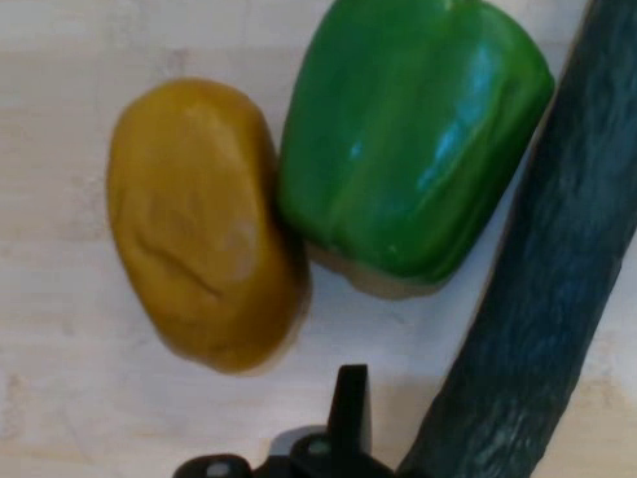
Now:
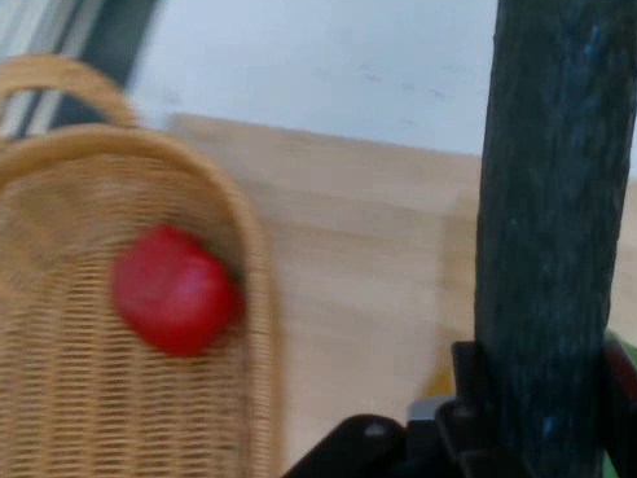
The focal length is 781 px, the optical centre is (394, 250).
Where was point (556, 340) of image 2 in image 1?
moved
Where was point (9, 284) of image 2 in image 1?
out of view
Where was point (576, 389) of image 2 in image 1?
moved
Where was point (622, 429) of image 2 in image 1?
on the gripper
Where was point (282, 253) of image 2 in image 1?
out of view
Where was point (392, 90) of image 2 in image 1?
out of view
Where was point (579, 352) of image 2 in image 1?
moved
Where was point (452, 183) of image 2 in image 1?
out of view
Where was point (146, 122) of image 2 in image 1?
out of view
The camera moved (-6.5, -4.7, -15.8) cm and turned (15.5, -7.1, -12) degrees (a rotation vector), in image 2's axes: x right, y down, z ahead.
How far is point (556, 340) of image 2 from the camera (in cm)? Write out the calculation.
In image 1: it moved, so can't triangulate
Depth ≈ 15.7 cm
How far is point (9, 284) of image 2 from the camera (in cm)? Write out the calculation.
In image 1: out of view, so can't triangulate
Depth ≈ 53.1 cm
